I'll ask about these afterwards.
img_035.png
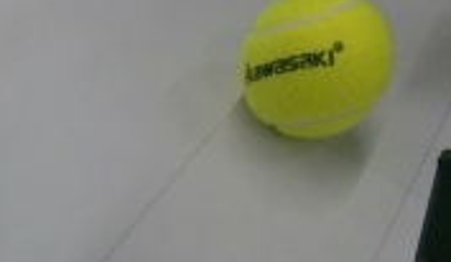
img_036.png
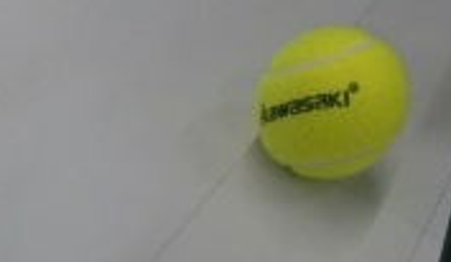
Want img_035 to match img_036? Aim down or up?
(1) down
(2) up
(2) up
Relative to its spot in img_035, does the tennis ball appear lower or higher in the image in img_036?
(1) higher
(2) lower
(2) lower
